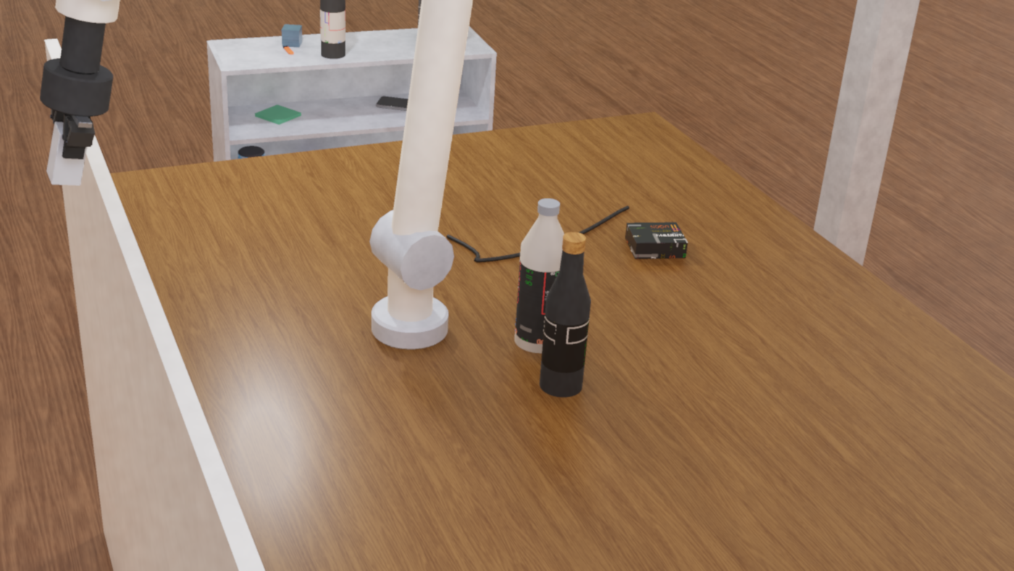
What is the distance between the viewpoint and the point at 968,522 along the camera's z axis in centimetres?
159.6

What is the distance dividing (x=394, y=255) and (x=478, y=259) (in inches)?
12.63

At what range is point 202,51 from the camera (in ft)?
17.236

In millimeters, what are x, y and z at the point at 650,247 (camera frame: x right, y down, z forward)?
(237, -63, 2146)

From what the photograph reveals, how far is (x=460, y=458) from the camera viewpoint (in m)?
1.651

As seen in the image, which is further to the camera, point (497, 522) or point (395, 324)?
point (395, 324)

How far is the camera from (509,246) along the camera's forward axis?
2.167 m

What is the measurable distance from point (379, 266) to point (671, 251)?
0.482 m

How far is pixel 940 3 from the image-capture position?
6.457 metres

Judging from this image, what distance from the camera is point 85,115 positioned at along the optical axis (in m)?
1.458

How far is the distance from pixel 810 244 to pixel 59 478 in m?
1.686

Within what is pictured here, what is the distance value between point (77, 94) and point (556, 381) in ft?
2.369

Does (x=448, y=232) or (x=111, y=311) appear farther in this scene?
(x=448, y=232)

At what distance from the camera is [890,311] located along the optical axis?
2.046 m

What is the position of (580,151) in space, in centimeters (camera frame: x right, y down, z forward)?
(14.3, -26.1, 253.6)

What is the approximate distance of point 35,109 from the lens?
463.3 centimetres

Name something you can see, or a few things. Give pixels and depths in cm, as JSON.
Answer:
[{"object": "box", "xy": [655, 240], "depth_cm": 214.8}]

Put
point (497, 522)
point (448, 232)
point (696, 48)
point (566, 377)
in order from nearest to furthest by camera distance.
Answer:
point (497, 522), point (566, 377), point (448, 232), point (696, 48)
